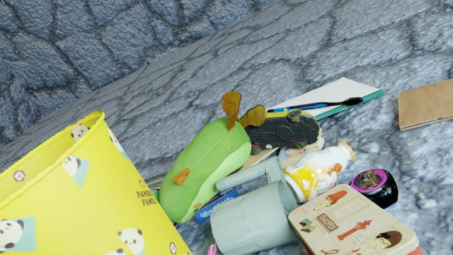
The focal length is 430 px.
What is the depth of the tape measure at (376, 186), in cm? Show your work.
Edges: (358, 174), (397, 201)
True span ≈ 6.1 cm
Span in pixels = √((397 - 358)² + (201 - 174)²) = 47 px
Depth = focal length · true span / span in pixels = 430 · 6.1 / 47 = 55.8 cm
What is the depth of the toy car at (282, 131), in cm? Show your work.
Edges: (247, 135), (319, 126)
True span ≈ 12.6 cm
Span in pixels = √((319 - 247)² + (135 - 126)²) = 73 px
Depth = focal length · true span / span in pixels = 430 · 12.6 / 73 = 74.2 cm
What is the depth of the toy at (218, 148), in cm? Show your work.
Edges: (259, 105), (174, 222)
True span ≈ 22.9 cm
Span in pixels = √((259 - 174)² + (222 - 105)²) = 145 px
Depth = focal length · true span / span in pixels = 430 · 22.9 / 145 = 67.9 cm
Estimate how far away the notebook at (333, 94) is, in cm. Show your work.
Edges: (269, 109), (384, 92)
True span ≈ 23.3 cm
Span in pixels = √((384 - 269)² + (109 - 92)²) = 116 px
Depth = focal length · true span / span in pixels = 430 · 23.3 / 116 = 86.4 cm
